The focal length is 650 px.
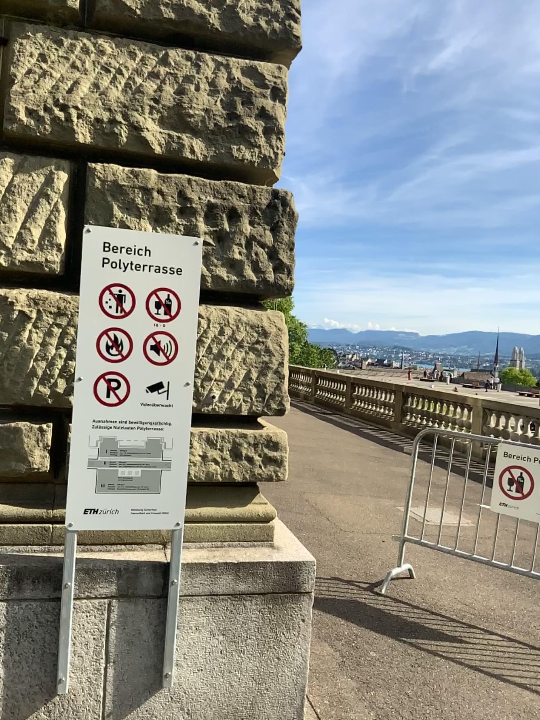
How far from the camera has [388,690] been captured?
3051 mm

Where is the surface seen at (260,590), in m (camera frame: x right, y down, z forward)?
(-0.04, 0.92, 2.57)

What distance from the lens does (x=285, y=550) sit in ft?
8.70

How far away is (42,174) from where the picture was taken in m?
2.47

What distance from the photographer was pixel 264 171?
262 cm

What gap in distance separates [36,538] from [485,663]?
7.99ft

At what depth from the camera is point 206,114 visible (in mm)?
2583

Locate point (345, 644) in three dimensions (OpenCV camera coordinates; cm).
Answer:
(41, 153, 347)

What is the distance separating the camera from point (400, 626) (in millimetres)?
3786

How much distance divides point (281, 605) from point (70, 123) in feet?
6.76

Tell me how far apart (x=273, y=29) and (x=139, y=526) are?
2042 millimetres

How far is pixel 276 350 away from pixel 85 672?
57.3 inches

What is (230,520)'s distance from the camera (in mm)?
2703

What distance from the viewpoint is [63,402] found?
2555 mm

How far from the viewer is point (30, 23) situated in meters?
2.48

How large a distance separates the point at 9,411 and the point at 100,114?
1.20 metres

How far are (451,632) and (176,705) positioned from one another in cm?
192

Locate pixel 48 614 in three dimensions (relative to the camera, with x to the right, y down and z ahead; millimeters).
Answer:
(-820, 943, 2400)
